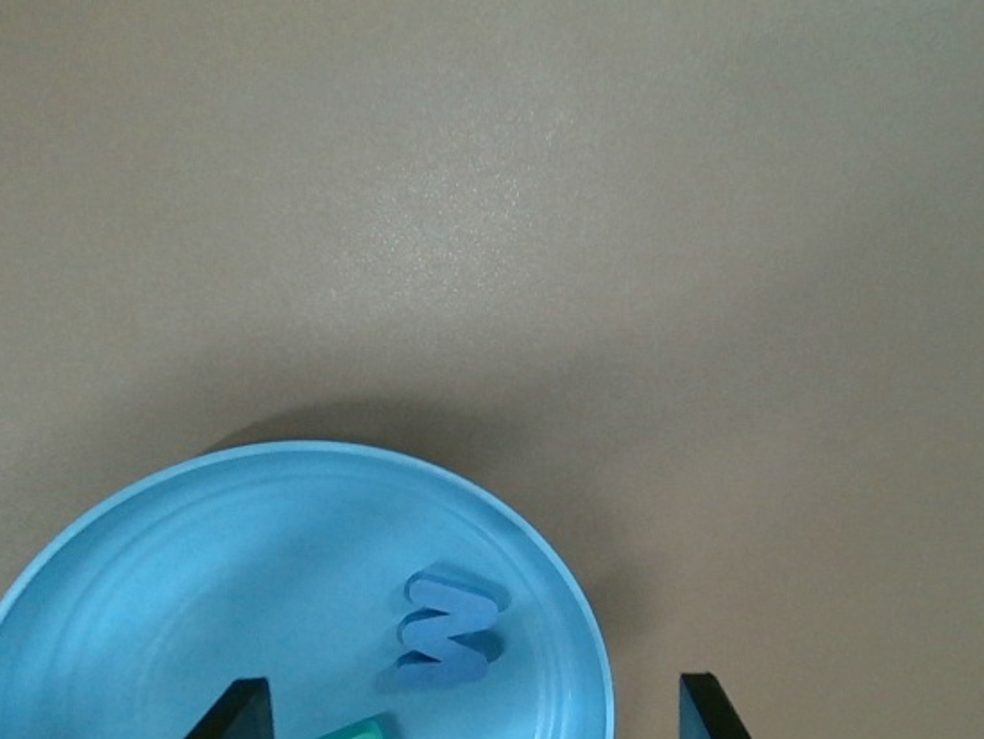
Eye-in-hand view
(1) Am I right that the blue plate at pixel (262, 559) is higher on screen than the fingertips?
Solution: Yes.
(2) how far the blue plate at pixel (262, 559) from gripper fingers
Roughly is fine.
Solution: 10 centimeters.
